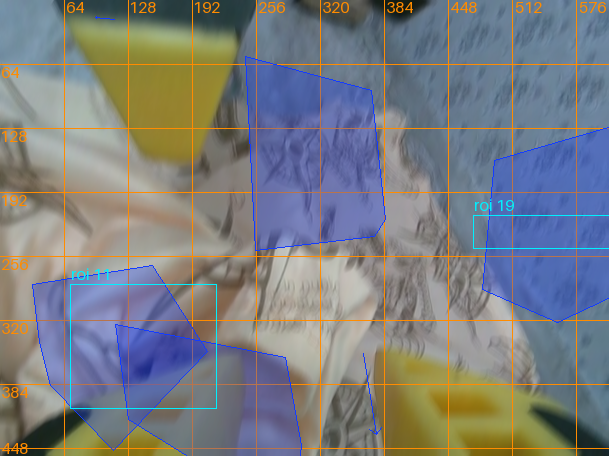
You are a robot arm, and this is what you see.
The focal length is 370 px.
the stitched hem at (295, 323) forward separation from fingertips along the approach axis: 2.3 cm
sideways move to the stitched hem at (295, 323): left 0.4 cm
